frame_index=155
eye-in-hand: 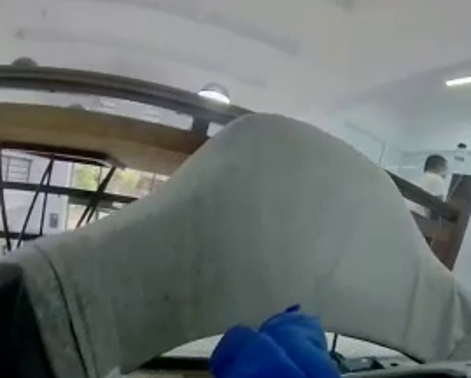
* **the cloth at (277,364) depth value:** 118 mm
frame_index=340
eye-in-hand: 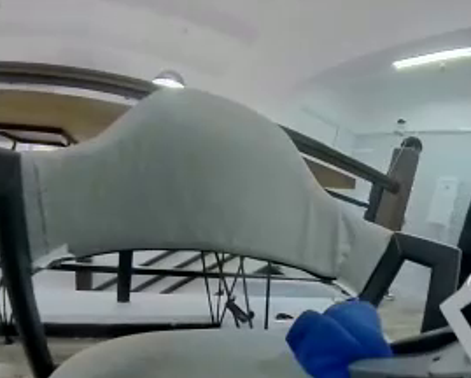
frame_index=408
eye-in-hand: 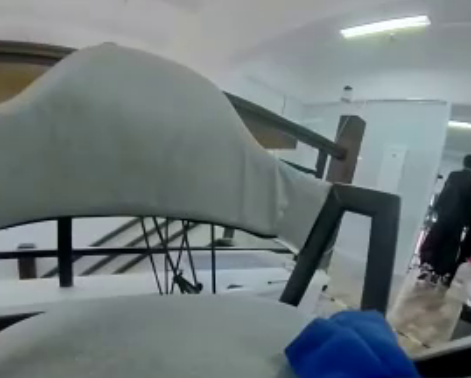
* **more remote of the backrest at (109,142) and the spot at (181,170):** The spot at (181,170)
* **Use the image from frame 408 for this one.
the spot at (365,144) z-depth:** 3790 mm
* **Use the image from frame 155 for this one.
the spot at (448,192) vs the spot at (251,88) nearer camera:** The spot at (448,192)
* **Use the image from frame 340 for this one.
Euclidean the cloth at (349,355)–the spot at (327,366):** 23 mm
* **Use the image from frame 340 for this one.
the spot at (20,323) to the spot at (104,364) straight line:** 92 mm
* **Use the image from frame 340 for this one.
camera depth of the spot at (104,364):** 207 mm
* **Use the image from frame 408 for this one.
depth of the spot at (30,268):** 1916 mm
